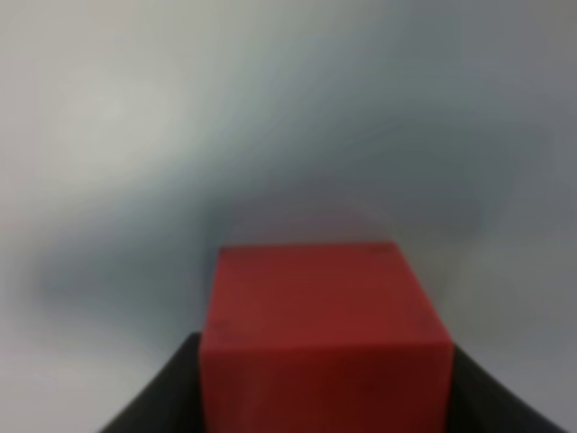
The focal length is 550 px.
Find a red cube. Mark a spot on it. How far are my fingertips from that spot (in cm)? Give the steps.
Where the fingertips would meet: at (301, 354), depth ≈ 12.0 cm
Red cube: at (325, 334), depth ≈ 10.6 cm
Ahead = object depth - fingertip depth = 10.6 - 12.0 = -1.4 cm
Right of the fingertips ≈ 0.4 cm
Down from the fingertips ≈ -0.7 cm
Distance = √(ahead² + right² + down²) = √((-1.4)² + 0.4² + (-0.7)²) = 1.6 cm
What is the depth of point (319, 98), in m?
0.126
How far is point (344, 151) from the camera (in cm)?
13.0
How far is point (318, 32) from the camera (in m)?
0.120
